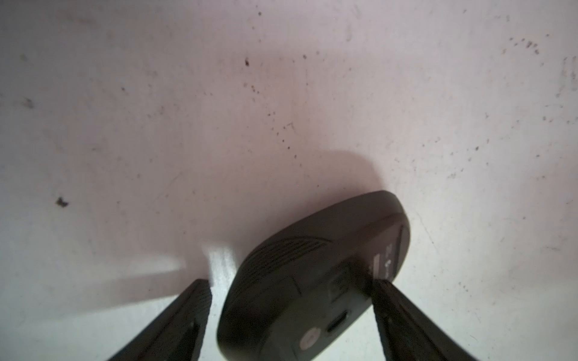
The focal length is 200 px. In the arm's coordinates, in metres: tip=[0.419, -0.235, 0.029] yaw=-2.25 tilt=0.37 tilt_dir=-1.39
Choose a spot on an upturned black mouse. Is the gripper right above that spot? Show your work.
Upturned black mouse: pixel (313, 275)
Spot straight below the gripper: (290, 291)
Error right in the image ≈ 0.004 m
Error up in the image ≈ 0.020 m
Image right, in the arm's axes = (cos(yaw), sin(yaw)) = (cos(-2.25), sin(-2.25)) = (-0.628, -0.778)
Image up, in the arm's axes = (-sin(yaw), cos(yaw)) = (0.778, -0.628)
Move = error right · image right + error up · image up = 0.004 · (-0.628, -0.778) + 0.020 · (0.778, -0.628) = (0.013, -0.016) m
New position = tip + move = (0.419, -0.235) + (0.013, -0.016) = (0.432, -0.251) m
Length of the move = √(0.013² + (-0.016)²) = 0.021 m
Lined up (within 0.02 m)? 0.021 ≥ 0.02, so no
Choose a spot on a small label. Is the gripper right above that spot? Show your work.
Small label: pixel (386, 259)
Spot straight below the gripper: (290, 291)
Error right in the image ≈ 0.041 m
Error up in the image ≈ 0.015 m
Image right, in the arm's axes = (cos(yaw), sin(yaw)) = (cos(-2.25), sin(-2.25)) = (-0.628, -0.778)
Image up, in the arm's axes = (-sin(yaw), cos(yaw)) = (0.778, -0.628)
Move = error right · image right + error up · image up = 0.041 · (-0.628, -0.778) + 0.015 · (0.778, -0.628) = (-0.014, -0.041) m
New position = tip + move = (0.419, -0.235) + (-0.014, -0.041) = (0.405, -0.276) m
Length of the move = √((-0.014)² + (-0.041)²) = 0.043 m
Lined up (within 0.02 m)? 0.043 ≥ 0.02, so no
